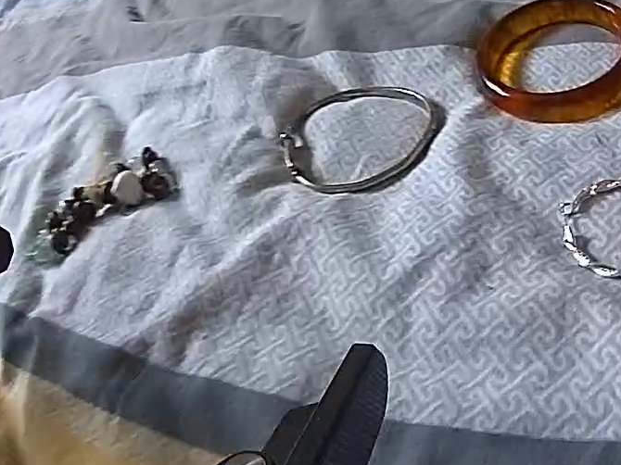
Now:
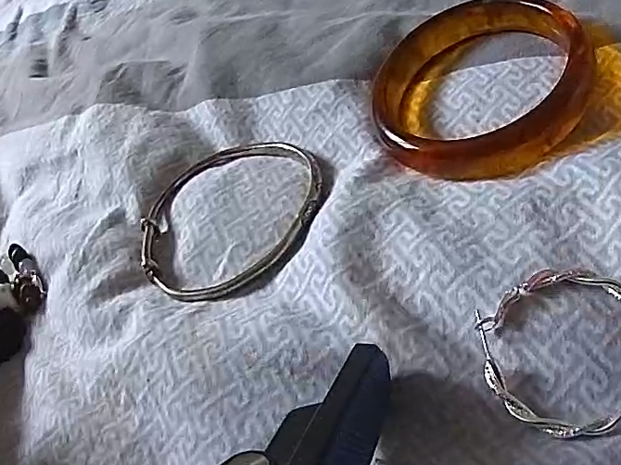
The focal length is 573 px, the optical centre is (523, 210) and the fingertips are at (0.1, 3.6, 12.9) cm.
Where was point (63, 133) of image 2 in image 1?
[187, 67]
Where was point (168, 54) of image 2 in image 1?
[282, 11]
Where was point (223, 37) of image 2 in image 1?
[339, 3]
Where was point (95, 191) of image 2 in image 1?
[228, 113]
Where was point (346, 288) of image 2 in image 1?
[464, 178]
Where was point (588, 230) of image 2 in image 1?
out of view
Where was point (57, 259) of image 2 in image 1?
[196, 162]
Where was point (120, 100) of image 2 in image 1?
[245, 44]
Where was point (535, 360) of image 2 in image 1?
[595, 228]
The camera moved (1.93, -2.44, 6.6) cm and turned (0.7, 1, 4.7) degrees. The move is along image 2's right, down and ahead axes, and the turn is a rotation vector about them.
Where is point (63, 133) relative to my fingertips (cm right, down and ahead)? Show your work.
Match in image 1: (187, 67)
Lens distortion: too large to triangulate
Depth: about 21.2 cm
Right of the camera: about -22.6 cm
Down from the camera: about -3.8 cm
Offset = (right, down, depth) - fingertips = (-22.6, -3.8, 21.2) - (0.1, 3.6, 12.9) = (-22.7, -7.4, 8.3) cm
Between the fingers? no
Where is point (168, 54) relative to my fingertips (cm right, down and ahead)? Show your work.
Match in image 1: (282, 11)
Lens distortion: too large to triangulate
Depth: about 24.5 cm
Right of the camera: about -18.3 cm
Down from the camera: about -8.0 cm
Offset = (right, down, depth) - fingertips = (-18.3, -8.0, 24.5) - (0.1, 3.6, 12.9) = (-18.4, -11.6, 11.6) cm
Between the fingers? no
